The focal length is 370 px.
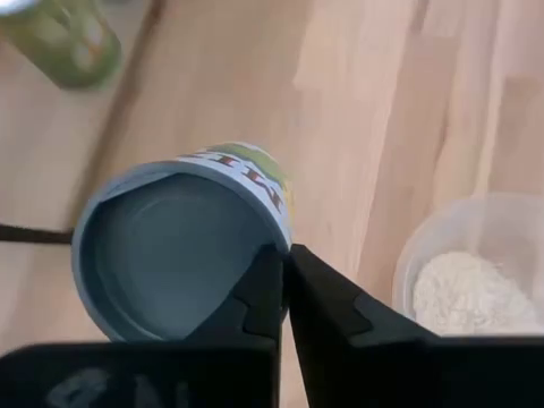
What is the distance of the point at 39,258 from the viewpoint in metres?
0.316

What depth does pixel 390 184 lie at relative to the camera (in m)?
0.331

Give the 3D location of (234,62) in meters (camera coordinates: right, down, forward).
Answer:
(-0.037, -0.135, 0.351)

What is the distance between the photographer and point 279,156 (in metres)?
0.335

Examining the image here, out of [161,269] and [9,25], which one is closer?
[161,269]

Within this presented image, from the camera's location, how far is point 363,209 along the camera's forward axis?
327mm

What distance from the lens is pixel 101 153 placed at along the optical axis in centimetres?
33.4

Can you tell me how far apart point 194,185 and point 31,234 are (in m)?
0.237

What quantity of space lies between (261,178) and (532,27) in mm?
381

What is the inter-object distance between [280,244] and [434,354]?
64 mm

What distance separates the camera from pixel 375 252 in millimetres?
320

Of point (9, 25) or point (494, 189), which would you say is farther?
point (494, 189)

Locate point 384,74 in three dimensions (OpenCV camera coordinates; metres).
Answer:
(0.104, -0.121, 0.350)

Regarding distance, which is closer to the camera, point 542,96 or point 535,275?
point 535,275

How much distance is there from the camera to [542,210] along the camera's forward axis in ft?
0.935

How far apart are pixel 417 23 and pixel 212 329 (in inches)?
15.22

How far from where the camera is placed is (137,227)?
116mm
